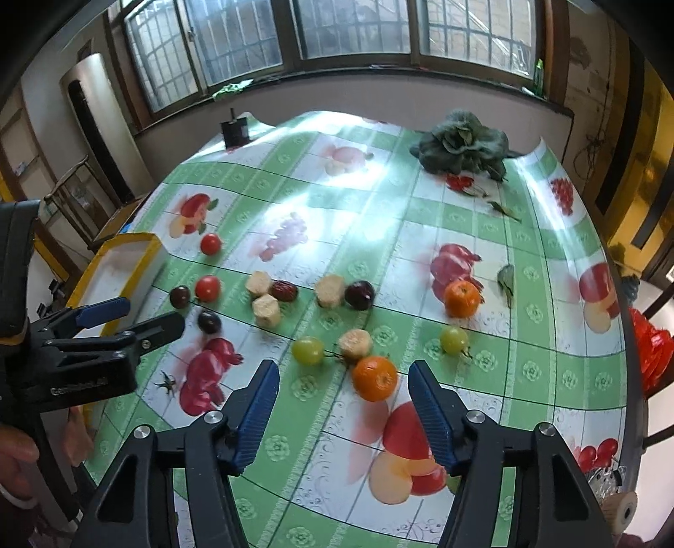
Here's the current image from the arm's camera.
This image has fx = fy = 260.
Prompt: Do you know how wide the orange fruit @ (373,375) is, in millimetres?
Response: My estimate is 34 mm.

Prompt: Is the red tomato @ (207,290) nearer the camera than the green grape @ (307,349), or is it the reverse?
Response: Should be the green grape.

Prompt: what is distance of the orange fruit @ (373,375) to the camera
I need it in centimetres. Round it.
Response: Close to 19 cm.

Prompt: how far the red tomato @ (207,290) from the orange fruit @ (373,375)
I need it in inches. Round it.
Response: approx 8 in

